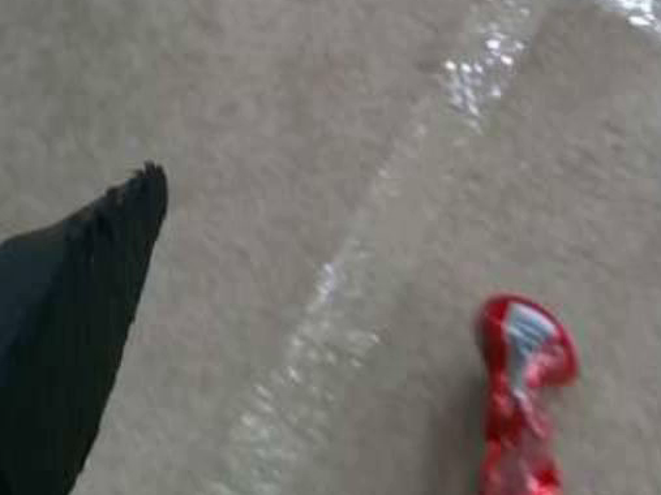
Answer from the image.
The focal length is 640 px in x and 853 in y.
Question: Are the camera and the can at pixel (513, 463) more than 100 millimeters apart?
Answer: Yep

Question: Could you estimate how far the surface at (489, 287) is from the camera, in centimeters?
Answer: 35.0 centimeters

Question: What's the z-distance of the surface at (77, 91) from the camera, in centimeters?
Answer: 40.8 centimeters

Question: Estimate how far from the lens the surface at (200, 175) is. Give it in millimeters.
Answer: 386 millimeters

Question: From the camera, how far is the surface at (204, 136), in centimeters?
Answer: 39.4 centimeters

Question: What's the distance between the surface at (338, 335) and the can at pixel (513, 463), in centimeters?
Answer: 10.8 centimeters

